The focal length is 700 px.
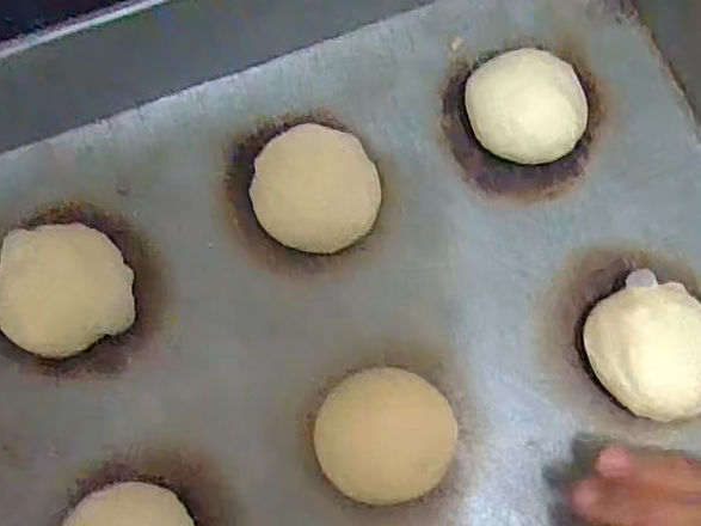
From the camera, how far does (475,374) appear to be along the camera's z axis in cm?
32.4

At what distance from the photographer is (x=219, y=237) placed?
12.96 inches

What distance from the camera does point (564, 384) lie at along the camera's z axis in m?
0.319

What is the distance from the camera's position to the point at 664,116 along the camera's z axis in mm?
346

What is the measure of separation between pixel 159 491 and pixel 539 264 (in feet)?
0.655

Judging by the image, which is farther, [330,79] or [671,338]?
[330,79]

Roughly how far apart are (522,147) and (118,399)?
215mm

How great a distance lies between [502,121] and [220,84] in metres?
0.139

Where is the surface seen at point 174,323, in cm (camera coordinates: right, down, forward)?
(-8.0, 2.8, 31.9)

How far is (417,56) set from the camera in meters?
0.354

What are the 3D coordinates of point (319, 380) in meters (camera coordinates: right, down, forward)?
(-0.014, 0.054, 0.321)

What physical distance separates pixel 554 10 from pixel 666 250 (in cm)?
13.7

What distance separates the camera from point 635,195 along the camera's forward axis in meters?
0.339

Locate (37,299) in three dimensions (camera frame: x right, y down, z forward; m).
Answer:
(-0.136, 0.016, 0.303)

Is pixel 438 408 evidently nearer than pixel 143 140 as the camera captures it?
Yes

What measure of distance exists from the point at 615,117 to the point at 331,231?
0.512 ft

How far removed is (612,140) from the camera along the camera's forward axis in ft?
1.132

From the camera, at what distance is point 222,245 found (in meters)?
0.328

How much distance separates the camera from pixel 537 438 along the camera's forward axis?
31.4 cm

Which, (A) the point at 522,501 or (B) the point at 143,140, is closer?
(A) the point at 522,501

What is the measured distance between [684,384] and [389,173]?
16.1cm
